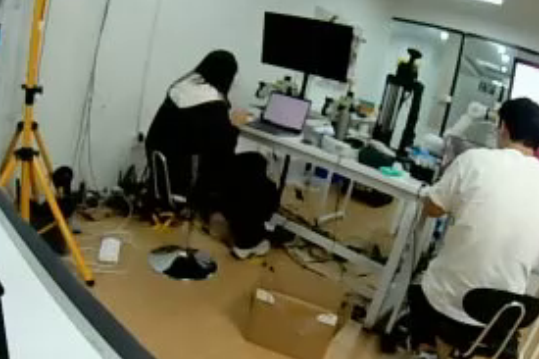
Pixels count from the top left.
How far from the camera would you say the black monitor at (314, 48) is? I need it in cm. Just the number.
238.4
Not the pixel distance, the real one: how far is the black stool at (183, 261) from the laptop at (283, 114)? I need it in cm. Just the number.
99.8
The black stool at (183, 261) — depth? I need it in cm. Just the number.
216.4
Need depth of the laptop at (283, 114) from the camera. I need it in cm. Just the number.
232.7
